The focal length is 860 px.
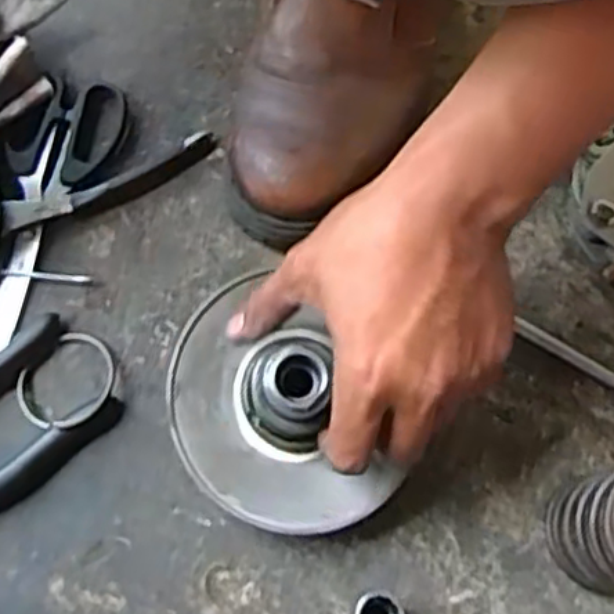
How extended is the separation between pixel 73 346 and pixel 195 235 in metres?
0.096

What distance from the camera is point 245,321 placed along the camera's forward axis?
438 mm

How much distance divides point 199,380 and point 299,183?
4.74 inches

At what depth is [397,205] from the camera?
0.366m

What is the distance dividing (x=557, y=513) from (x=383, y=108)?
23.5 cm

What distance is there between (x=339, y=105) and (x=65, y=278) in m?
0.192

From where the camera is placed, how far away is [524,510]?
0.492m

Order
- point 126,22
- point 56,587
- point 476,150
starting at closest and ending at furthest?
point 476,150, point 56,587, point 126,22

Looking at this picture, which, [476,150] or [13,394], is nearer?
[476,150]

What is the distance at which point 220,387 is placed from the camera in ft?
1.562

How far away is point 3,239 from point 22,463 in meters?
0.129

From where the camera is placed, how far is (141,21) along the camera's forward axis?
0.548 m

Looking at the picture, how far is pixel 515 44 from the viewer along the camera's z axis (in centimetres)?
35.1

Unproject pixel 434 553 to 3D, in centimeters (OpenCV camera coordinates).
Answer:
(6.5, 12.5, 48.6)

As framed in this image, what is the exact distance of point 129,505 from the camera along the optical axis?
19.04 inches

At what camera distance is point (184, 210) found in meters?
0.520

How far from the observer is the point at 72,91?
0.527m

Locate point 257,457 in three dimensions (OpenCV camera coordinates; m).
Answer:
(-0.027, 0.076, 0.470)

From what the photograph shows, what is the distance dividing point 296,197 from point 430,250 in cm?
12.7

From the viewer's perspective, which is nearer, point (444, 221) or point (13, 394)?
point (444, 221)

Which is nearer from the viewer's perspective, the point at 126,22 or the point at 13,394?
the point at 13,394

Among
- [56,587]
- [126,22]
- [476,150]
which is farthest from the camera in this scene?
[126,22]

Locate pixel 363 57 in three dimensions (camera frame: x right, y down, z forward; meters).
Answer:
(0.032, -0.141, 0.471)
